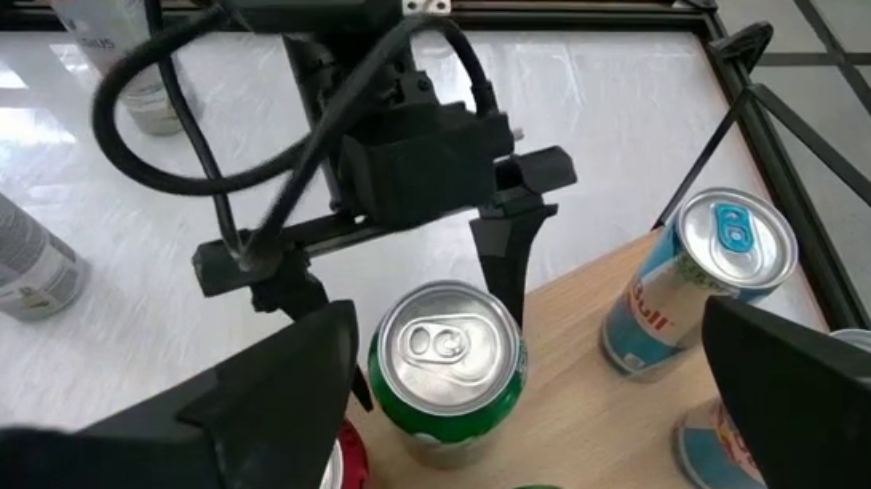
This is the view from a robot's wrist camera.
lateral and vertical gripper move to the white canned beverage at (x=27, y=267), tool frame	29.9 cm left; 7.3 cm down.
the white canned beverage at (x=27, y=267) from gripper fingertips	36.8 cm.
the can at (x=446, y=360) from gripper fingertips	10.0 cm.
